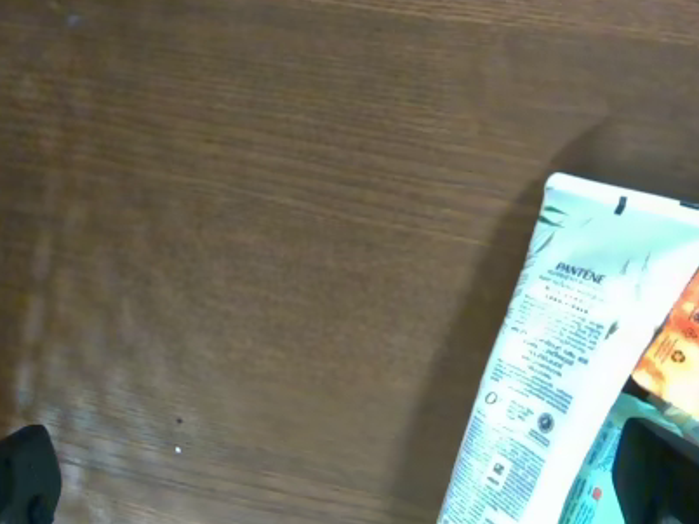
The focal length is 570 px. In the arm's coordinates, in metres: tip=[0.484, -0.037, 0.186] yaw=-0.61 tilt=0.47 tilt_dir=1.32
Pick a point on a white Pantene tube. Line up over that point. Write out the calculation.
White Pantene tube: at (623, 241)
Going straight down, the gripper lands at: (405, 314)
Offset right in the picture ≈ 0.091 m
Offset up in the picture ≈ 0.037 m
Picture right, in the arm's axes = (cos(yaw), sin(yaw)) = (cos(-0.61), sin(-0.61)) = (0.820, -0.573)
Picture up, in the arm's axes = (-sin(yaw), cos(yaw)) = (0.573, 0.820)
Move = offset right × picture right + offset up × picture up = 0.091 × (0.820, -0.573) + 0.037 × (0.573, 0.820) = (0.096, -0.022) m
New position = tip + move = (0.484, -0.037) + (0.096, -0.022) = (0.580, -0.059) m
Length of the move = √(0.096² + (-0.022)²) = 0.098 m
Already lined up (within 0.02 m)? 0.098 ≥ 0.02, so no
